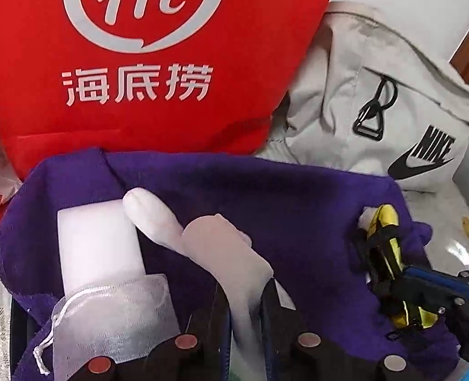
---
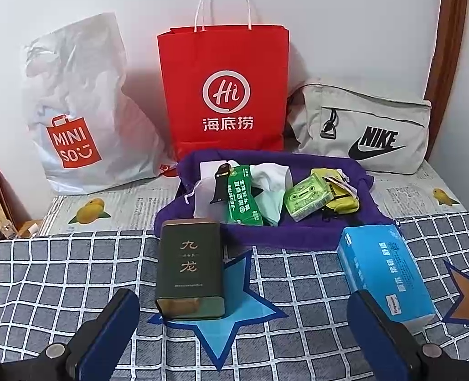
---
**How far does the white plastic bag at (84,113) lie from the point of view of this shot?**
38.9 centimeters

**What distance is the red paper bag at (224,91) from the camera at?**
48.8 centimeters

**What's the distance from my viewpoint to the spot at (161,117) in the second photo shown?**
61.8 centimeters

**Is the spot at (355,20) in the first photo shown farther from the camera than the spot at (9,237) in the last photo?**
No

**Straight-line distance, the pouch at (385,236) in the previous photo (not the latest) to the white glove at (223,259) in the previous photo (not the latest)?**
13.2 centimeters

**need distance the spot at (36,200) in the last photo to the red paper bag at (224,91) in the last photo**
65.0 centimeters

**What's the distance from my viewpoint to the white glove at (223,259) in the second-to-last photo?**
11.1 centimeters

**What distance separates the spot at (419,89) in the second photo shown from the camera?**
65.4 centimeters

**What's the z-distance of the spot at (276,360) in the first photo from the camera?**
6.9 centimeters

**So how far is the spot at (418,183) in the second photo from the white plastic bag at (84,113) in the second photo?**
68.4 centimeters

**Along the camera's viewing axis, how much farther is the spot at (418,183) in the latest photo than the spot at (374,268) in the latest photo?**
23.9 centimeters

